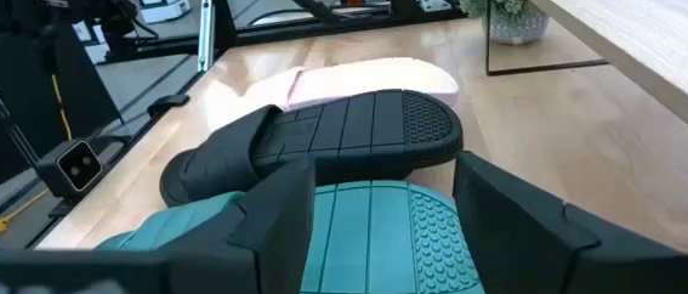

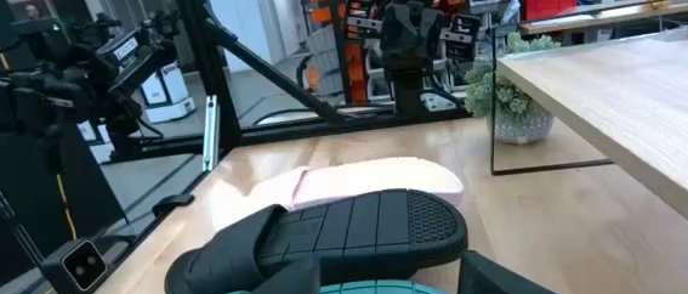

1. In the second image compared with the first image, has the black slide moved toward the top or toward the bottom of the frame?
toward the bottom
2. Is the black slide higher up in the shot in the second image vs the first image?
no
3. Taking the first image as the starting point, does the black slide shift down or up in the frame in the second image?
down
